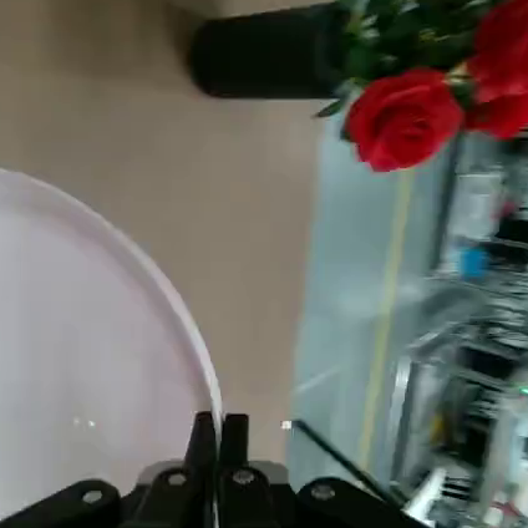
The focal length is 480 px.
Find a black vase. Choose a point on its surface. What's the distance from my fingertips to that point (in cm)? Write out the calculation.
Where the fingertips would meet: pixel (225, 432), depth ≈ 15.6 cm
Black vase: pixel (279, 55), depth ≈ 50.1 cm
Forward = object depth - fingertip depth = 50.1 - 15.6 = 34.5 cm
Right of the fingertips ≈ 3.7 cm
Down from the fingertips ≈ -27.2 cm
Straight-line distance = √(forward² + right² + down²) = √(34.5² + 3.7² + (-27.2)²) = 44.1 cm
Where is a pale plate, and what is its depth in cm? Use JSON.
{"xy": [30, 361], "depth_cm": 18.3}
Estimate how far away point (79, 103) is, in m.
0.491
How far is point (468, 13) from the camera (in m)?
0.412
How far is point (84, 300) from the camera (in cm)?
17.0
